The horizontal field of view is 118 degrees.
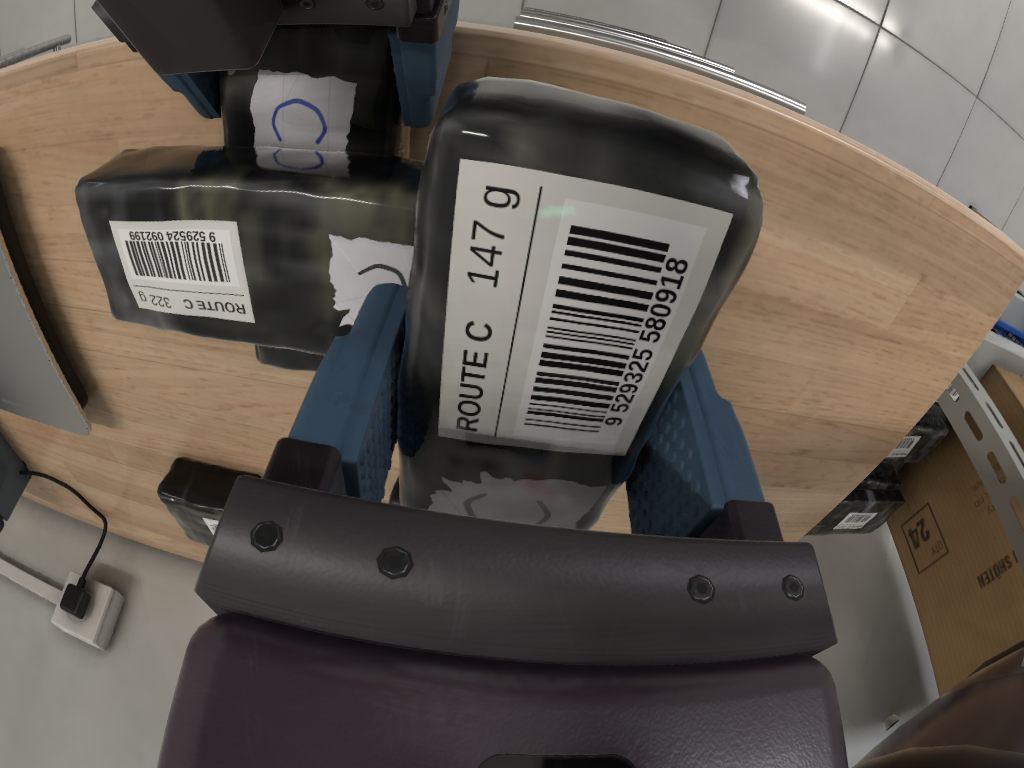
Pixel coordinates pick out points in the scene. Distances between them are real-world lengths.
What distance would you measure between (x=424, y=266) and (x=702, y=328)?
51 millimetres

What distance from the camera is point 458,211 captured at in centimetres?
7.1

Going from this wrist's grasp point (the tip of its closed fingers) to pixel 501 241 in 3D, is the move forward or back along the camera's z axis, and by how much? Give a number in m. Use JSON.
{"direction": "back", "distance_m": 0.057}

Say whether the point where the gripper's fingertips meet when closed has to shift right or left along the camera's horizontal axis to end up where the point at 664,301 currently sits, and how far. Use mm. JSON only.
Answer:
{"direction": "right", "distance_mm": 21}

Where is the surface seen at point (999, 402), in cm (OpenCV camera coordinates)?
(64.4, 2.4, 42.8)

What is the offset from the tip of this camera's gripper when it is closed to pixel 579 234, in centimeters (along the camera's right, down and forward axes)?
(0.6, -1.7, -5.8)

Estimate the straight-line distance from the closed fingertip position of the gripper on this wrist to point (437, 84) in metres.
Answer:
0.10

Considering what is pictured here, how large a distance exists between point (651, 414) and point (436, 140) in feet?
0.22

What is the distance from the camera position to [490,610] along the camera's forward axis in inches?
2.27

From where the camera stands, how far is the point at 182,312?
16.4 cm

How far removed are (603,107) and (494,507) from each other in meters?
0.10

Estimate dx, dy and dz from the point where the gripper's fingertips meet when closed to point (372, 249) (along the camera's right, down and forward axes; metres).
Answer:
(-0.048, -0.036, 0.014)

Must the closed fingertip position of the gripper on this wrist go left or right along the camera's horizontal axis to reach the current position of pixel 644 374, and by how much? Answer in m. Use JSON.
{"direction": "right", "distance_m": 0.021}

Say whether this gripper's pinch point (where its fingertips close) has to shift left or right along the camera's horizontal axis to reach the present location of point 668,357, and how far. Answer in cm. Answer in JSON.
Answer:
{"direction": "right", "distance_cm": 2.5}

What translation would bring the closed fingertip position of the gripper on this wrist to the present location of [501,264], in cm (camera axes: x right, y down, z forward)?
(-0.6, -1.4, -5.4)

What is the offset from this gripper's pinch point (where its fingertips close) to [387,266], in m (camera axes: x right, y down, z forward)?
(-0.044, -0.032, 0.019)

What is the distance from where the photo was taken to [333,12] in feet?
0.30

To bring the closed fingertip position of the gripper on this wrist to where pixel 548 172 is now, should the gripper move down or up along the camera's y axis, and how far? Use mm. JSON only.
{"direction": "up", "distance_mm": 25}

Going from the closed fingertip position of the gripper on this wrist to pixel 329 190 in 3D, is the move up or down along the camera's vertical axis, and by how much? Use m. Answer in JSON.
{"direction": "up", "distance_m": 0.053}

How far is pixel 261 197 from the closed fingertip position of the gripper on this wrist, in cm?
9.8
